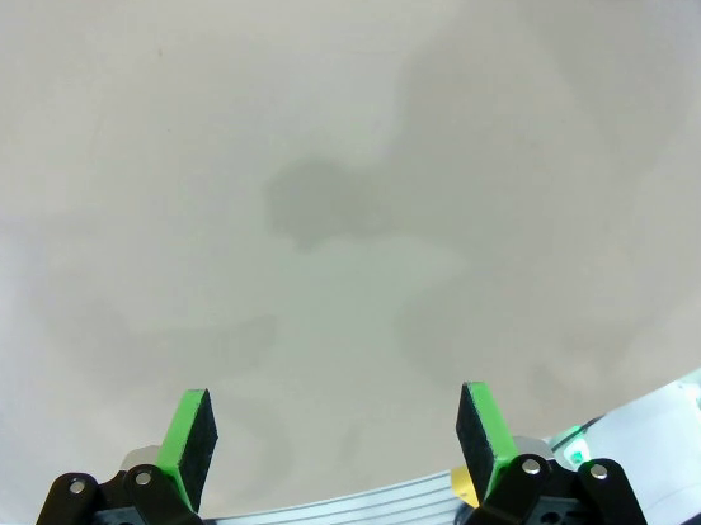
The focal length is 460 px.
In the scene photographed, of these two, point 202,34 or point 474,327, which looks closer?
point 202,34

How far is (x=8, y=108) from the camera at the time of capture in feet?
0.689

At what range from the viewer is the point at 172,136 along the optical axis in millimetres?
217

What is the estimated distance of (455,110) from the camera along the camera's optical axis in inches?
7.98

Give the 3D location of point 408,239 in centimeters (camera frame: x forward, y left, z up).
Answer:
(23.6, -3.0, 1.2)

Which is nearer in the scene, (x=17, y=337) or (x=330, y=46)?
(x=330, y=46)

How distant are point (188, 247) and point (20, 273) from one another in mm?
143

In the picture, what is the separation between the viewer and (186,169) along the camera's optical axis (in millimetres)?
225

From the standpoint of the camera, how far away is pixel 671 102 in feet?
0.612

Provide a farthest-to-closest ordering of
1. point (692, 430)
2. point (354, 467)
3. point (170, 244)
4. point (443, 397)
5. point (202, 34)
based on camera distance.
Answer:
point (692, 430)
point (354, 467)
point (443, 397)
point (170, 244)
point (202, 34)

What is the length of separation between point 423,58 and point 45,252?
256 mm

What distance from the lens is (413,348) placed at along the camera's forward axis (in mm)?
269

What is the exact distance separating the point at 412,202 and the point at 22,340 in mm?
315

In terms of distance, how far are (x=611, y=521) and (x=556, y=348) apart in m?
0.206

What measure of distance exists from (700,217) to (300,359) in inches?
10.20

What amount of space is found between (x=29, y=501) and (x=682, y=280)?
29.15 inches

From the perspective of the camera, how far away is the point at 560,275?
23.9 cm

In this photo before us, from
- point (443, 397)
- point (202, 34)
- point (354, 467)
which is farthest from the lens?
point (354, 467)

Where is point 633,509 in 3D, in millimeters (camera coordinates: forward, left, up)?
(73, -59, -51)

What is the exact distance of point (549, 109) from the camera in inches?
7.78

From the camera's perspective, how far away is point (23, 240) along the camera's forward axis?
0.832ft

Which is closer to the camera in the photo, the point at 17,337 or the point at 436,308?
the point at 436,308

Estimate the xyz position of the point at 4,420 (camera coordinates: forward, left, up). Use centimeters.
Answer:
(36.1, 35.7, -16.5)
